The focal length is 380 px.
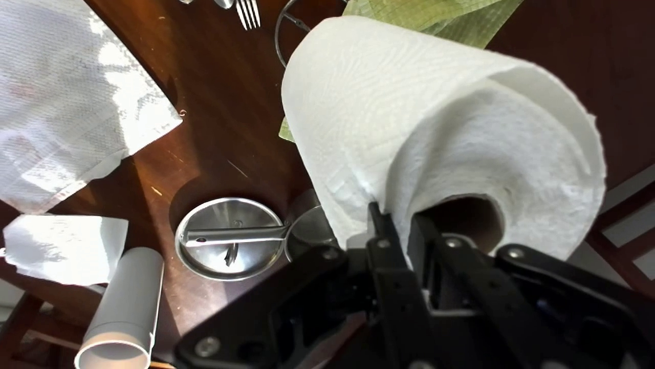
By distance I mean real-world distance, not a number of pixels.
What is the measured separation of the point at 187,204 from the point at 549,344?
62.0cm

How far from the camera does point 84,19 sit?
1.498ft

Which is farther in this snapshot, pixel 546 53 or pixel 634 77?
pixel 634 77

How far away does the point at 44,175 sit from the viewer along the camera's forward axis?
0.541m

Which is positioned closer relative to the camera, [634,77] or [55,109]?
[55,109]

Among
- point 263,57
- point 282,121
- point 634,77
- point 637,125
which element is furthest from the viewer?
point 637,125

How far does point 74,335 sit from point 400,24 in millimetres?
860

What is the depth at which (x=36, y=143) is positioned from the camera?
0.517m

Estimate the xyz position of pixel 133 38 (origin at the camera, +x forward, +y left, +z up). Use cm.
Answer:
(48.1, 25.2, 19.1)

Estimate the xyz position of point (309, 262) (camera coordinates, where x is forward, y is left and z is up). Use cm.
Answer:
(11.6, 0.6, -2.3)

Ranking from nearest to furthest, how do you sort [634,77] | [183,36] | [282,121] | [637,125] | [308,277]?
[308,277] < [183,36] < [282,121] < [634,77] < [637,125]

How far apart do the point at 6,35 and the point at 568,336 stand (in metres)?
0.608

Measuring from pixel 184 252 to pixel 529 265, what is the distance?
0.649 meters

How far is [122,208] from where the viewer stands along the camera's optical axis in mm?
603

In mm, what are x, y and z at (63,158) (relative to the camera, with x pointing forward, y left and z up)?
(535, 379, 41)

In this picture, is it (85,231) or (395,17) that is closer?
(395,17)

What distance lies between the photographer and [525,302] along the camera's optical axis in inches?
3.59

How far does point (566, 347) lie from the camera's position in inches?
2.92

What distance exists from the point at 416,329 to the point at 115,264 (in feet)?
2.267

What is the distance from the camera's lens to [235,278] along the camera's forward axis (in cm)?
71.3

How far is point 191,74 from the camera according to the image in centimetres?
52.0

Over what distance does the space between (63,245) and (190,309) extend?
0.875 ft

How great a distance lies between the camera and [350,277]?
12.0 cm
